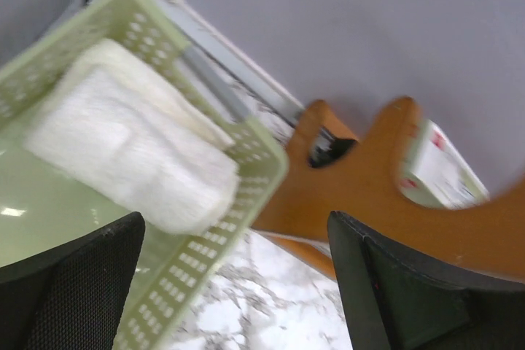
<question>Sideways distance, fingertips to the fluffy towel at pixel (105, 136)? Give it in centimetres. Use signs: + is right.</question>
<answer>-10.5</answer>
<question>distance left right from fingers to the pale green basket at pixel (17, 209)? Give it in centimetres. Count right as positive.</question>
<answer>-19.0</answer>
